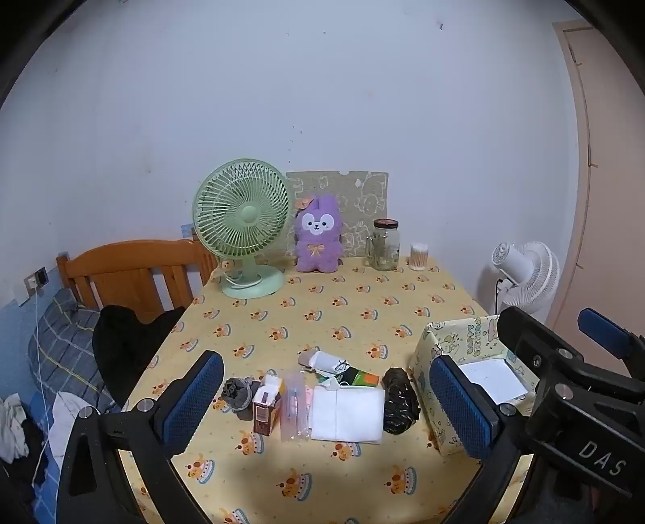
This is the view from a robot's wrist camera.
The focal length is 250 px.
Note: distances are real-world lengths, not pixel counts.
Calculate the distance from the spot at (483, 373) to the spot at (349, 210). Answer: 59.6 centimeters
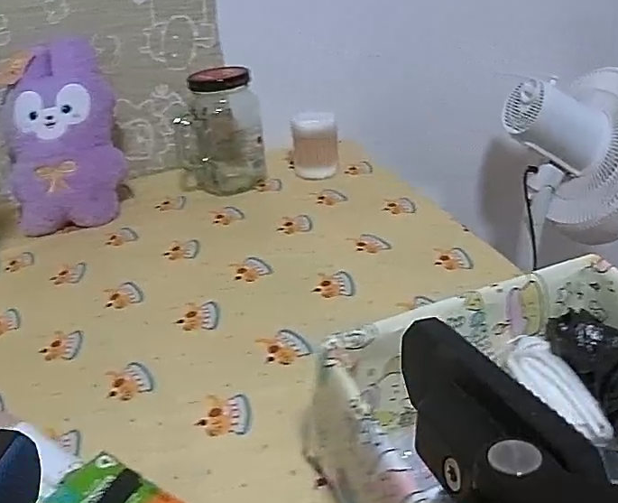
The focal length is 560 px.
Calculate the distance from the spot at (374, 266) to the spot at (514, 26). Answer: 59.1 centimeters
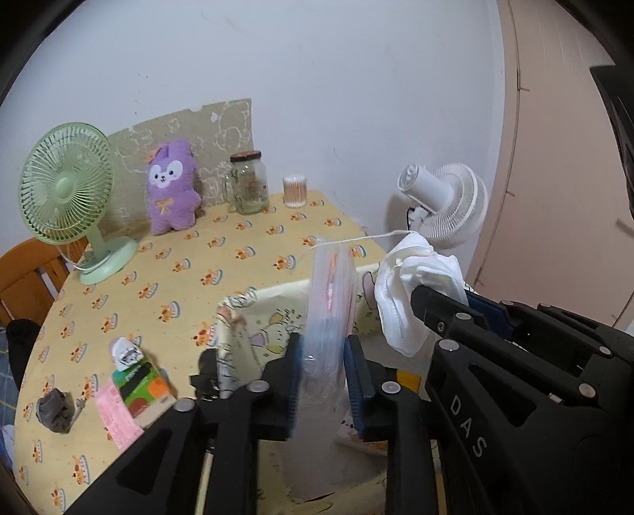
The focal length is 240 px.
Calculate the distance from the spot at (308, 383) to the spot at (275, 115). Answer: 63.4 centimeters
